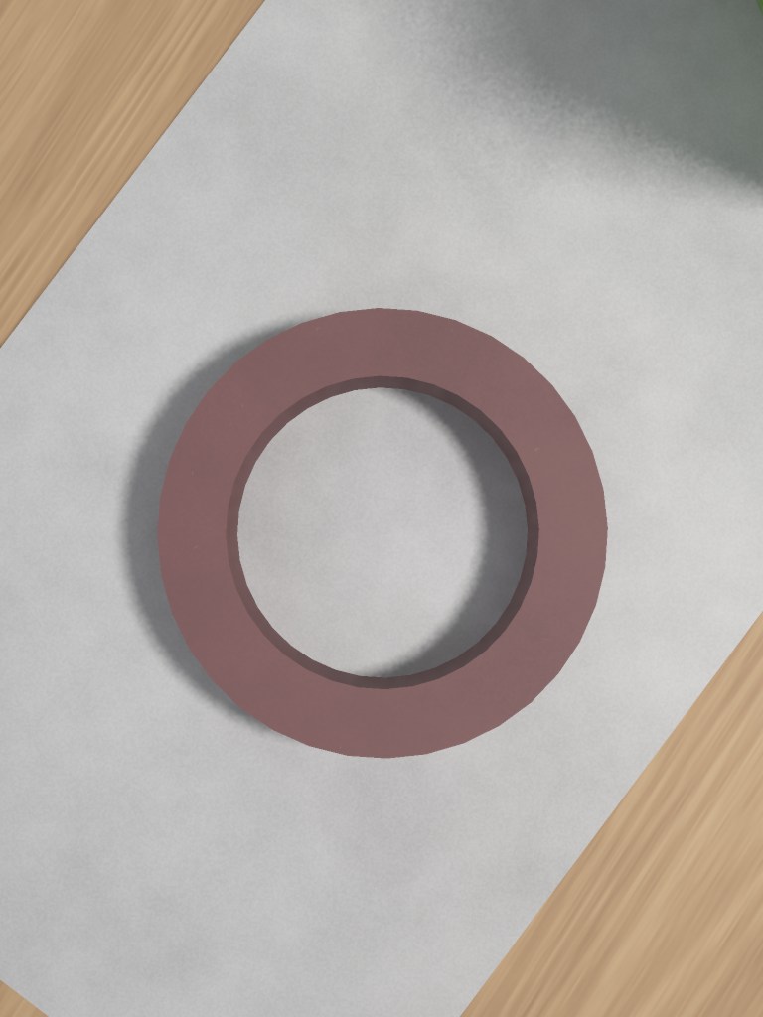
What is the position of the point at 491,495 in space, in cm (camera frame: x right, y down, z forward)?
(2.9, -0.4, 32.2)

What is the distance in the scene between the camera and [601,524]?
297 mm

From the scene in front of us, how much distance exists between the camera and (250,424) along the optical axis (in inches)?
11.73

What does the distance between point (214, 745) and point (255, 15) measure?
193mm

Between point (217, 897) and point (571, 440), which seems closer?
point (571, 440)

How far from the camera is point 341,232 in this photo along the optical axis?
0.323 m

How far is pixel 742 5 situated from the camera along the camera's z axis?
324 mm

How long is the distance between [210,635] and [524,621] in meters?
0.076

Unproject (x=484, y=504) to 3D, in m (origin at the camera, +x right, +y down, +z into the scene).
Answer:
(0.027, -0.001, 0.321)

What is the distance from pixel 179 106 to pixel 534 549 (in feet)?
0.492

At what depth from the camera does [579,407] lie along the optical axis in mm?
322

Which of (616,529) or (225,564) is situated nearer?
(225,564)

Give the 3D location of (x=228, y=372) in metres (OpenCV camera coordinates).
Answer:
(-0.037, -0.033, 0.298)

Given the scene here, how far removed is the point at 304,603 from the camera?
0.321 m

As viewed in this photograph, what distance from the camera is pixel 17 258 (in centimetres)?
32.5

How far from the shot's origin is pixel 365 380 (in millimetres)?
305

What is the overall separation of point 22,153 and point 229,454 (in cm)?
10.4

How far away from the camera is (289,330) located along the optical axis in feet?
0.979

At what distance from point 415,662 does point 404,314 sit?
9.0cm

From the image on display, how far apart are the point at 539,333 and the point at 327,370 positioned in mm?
61
